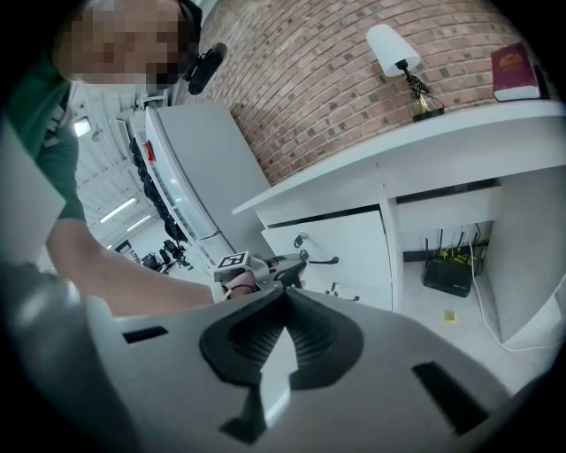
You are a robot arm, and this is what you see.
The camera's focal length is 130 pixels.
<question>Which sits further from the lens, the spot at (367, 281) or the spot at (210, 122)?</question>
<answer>The spot at (210, 122)</answer>
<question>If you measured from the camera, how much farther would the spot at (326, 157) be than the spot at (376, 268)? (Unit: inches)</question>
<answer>Approximately 16.9 in</answer>
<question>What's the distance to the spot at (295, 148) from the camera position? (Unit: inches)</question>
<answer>Approximately 29.4 in</answer>
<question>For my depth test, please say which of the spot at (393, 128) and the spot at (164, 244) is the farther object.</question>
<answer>The spot at (164, 244)</answer>
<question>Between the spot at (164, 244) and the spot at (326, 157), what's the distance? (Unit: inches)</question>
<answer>Approximately 236.8 in</answer>
